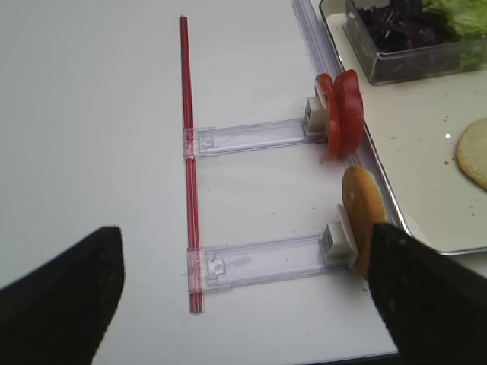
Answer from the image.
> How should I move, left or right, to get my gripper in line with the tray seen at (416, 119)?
From what I can see, right.
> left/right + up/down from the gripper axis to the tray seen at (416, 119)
It's 7.4 inches right and 1.3 inches down.
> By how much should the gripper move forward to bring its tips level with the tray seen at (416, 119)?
About 11.5 inches.
